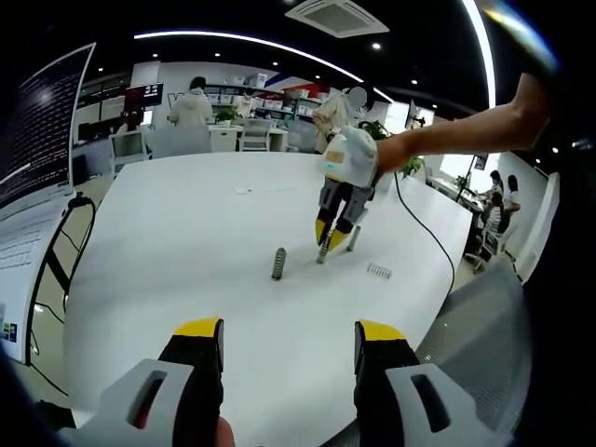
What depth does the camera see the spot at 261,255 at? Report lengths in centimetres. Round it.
Along the camera's viewing axis, the spot at 261,255 is 36 centimetres out.

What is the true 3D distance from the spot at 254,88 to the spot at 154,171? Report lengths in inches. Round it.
distance from the spot at 254,88 to the spot at 154,171 is roughly 213 inches

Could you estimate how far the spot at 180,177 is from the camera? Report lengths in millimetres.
The camera sees the spot at 180,177 at a depth of 623 millimetres.

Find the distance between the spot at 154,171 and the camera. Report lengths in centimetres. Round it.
The spot at 154,171 lies at roughly 65 centimetres from the camera.

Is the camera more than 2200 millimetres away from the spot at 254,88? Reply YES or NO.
YES

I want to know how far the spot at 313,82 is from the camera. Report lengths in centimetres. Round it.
The spot at 313,82 appears at a camera distance of 495 centimetres.

